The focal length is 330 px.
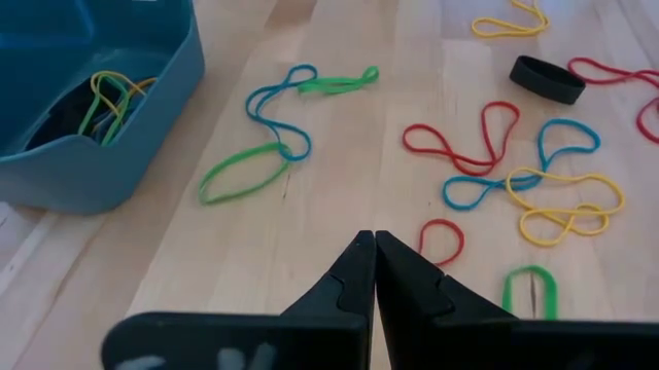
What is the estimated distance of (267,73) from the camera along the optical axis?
1.059 feet

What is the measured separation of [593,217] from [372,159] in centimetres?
15.8

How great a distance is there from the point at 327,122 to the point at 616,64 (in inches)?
11.30

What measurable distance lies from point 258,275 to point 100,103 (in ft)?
0.676

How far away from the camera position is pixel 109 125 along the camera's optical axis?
0.914ft

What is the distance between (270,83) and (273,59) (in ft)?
0.125

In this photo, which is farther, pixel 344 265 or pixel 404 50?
pixel 404 50

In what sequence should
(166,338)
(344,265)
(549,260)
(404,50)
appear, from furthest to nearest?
(404,50)
(549,260)
(344,265)
(166,338)

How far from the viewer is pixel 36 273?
0.702 feet

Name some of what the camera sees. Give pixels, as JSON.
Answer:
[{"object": "small black ring", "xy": [546, 78]}]

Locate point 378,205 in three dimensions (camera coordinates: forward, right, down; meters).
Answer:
(0.236, 0.033, 0.012)

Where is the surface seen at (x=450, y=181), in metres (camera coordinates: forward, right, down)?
(0.245, 0.087, -0.005)

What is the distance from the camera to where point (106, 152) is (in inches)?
8.01

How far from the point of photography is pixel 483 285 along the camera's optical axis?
0.202 meters

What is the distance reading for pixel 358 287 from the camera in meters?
0.067

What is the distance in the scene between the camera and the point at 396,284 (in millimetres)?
75

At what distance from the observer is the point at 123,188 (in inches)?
9.01

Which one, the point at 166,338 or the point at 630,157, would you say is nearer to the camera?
the point at 166,338
